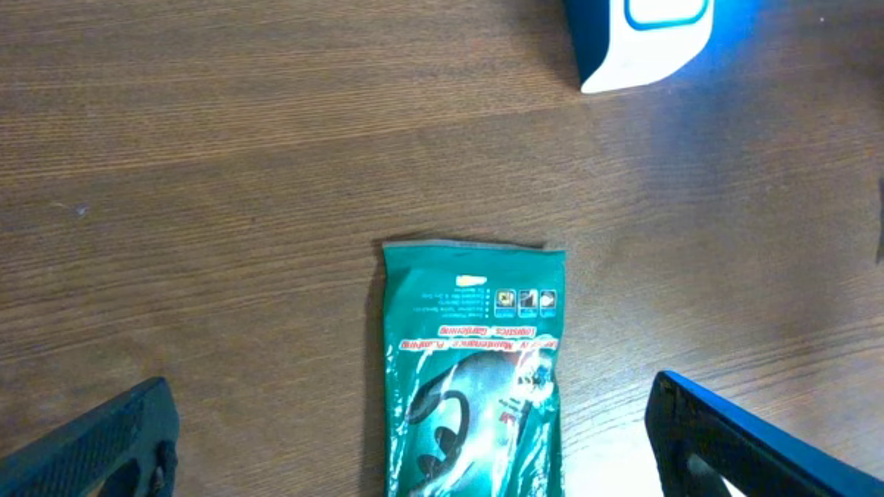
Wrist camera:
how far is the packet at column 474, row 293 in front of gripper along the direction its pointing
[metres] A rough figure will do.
about 0.22 metres

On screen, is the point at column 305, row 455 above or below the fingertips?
below

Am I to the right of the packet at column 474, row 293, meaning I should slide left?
no

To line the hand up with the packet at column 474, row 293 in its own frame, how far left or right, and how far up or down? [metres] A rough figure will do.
right: 0.04 metres; down: 0.12 metres

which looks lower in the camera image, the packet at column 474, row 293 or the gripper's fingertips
the gripper's fingertips

